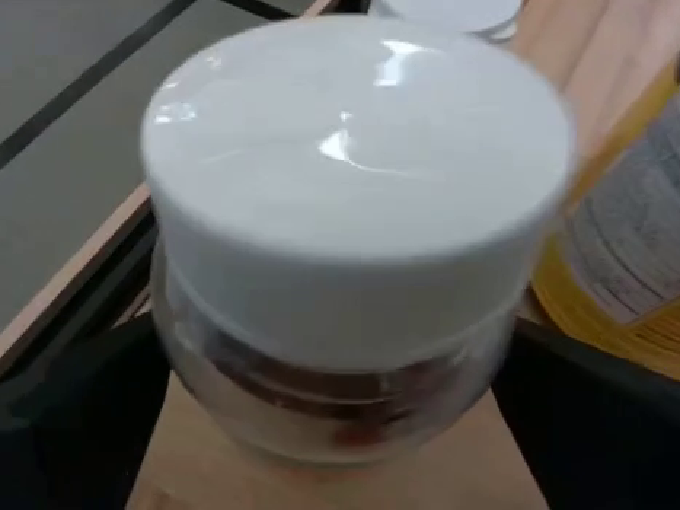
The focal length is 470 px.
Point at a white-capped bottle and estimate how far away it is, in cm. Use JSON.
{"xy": [350, 233], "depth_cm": 5.5}
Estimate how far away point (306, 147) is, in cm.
6.1
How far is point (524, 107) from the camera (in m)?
0.065
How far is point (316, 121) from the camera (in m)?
0.064
